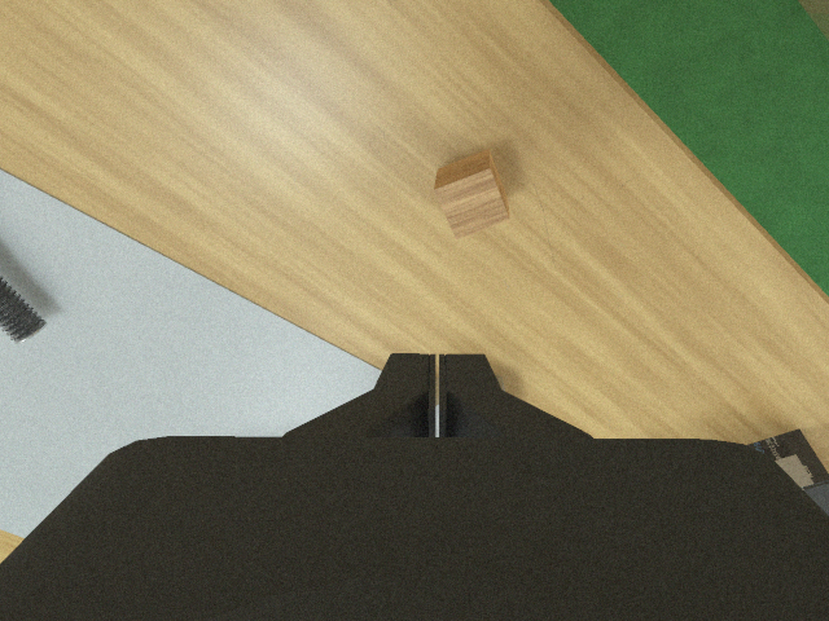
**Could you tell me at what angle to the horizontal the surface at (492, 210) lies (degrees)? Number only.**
0

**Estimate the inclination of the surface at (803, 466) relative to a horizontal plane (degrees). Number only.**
90

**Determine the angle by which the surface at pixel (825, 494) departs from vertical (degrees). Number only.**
90

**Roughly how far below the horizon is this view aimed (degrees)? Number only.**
56

